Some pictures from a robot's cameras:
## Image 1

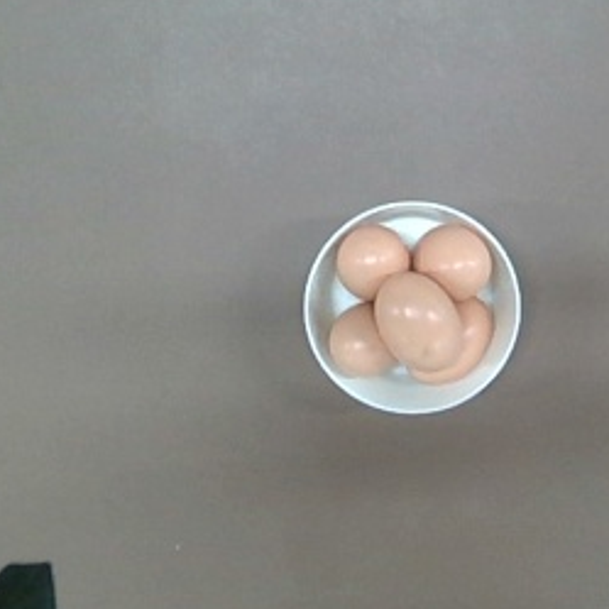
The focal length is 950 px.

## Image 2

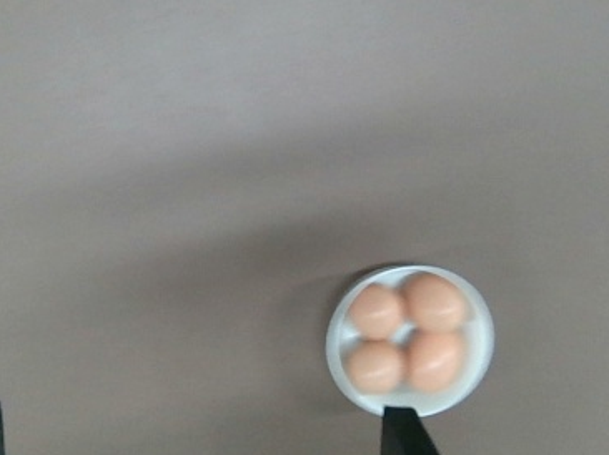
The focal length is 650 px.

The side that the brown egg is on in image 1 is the right.
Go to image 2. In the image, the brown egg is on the right.
